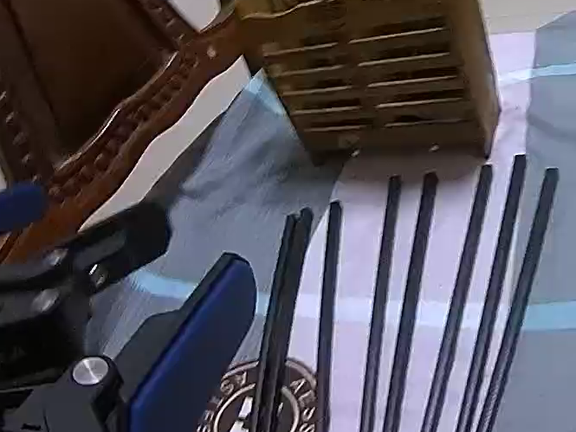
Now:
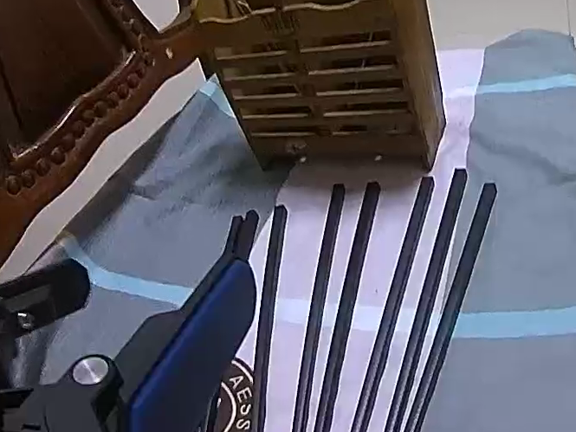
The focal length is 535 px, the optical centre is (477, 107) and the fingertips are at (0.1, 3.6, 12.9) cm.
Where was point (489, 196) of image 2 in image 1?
[551, 182]
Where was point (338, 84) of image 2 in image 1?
[390, 74]
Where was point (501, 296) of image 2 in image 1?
[570, 285]
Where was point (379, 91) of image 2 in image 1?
[434, 79]
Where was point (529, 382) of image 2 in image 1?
out of view
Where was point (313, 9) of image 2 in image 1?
out of view
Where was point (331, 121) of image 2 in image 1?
[384, 112]
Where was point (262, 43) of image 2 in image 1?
[309, 37]
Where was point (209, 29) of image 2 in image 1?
[252, 26]
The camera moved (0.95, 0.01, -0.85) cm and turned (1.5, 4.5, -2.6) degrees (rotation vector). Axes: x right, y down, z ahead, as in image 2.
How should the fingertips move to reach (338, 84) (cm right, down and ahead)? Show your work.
Match in image 1: (390, 74)
Lens distortion: too large to triangulate
Estimated depth ≈ 32.7 cm
Right of the camera ≈ -8.7 cm
Down from the camera ≈ -1.4 cm
From the fingertips = (right, down, depth) - fingertips = (-8.7, -1.4, 32.7) - (0.1, 3.6, 12.9) = (-8.8, -5.0, 19.8) cm
Would the fingertips close on that exact spot? no
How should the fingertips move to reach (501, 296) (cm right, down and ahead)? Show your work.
Match in image 1: (570, 285)
Lens distortion: too large to triangulate
Estimated depth ≈ 25.2 cm
Right of the camera ≈ 1.2 cm
Down from the camera ≈ 9.3 cm
From the fingertips = (right, down, depth) - fingertips = (1.2, 9.3, 25.2) - (0.1, 3.6, 12.9) = (1.1, 5.7, 12.3) cm
Would the fingertips close on that exact spot? no
